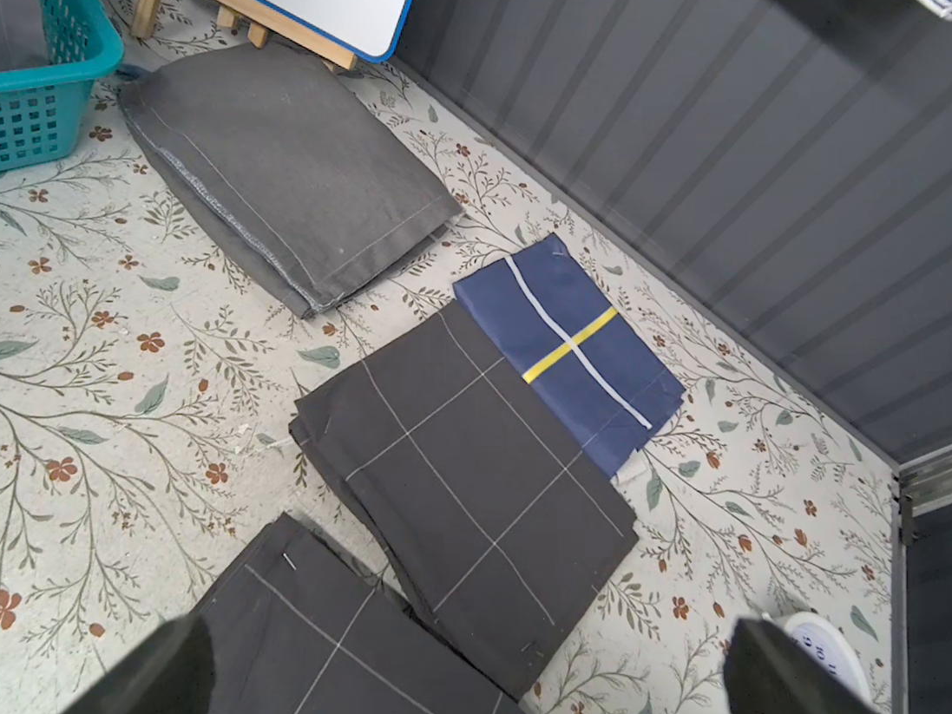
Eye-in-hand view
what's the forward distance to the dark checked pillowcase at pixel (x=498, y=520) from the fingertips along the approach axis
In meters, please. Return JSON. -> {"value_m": 0.259}
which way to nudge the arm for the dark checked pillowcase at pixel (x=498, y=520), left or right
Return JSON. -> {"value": "right"}
